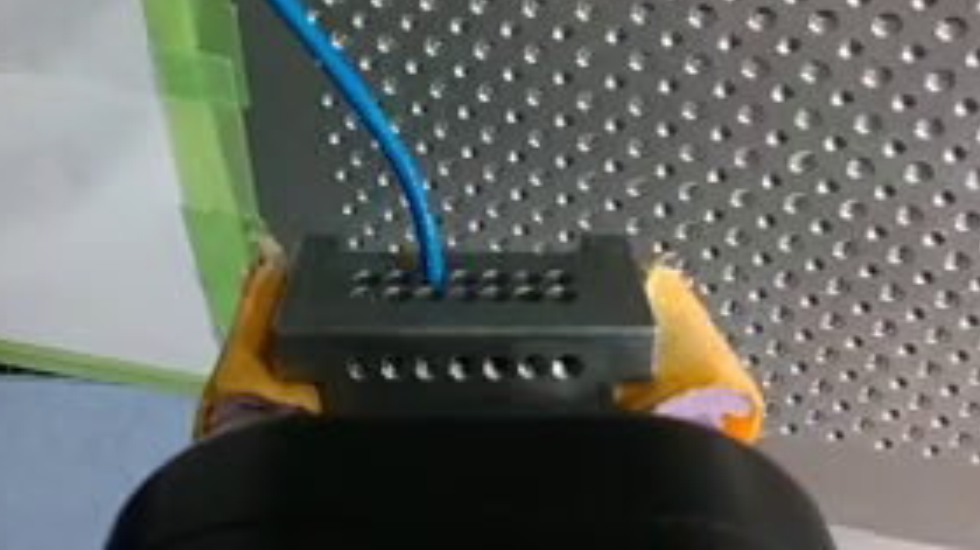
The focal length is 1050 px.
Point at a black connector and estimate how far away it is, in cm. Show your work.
Pixel: (463, 306)
Opposite edges: (274, 324), (652, 324)
Size in the image = 652 - 274 = 378 px
Actual size ≈ 4.0 cm
Distance = focal length * actual size / size in the image = 1050 * 4.0 / 378 = 11.1 cm
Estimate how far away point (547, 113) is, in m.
0.415
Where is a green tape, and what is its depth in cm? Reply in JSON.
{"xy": [190, 61], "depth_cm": 45.2}
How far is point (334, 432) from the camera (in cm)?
8.4
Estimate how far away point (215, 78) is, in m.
0.454
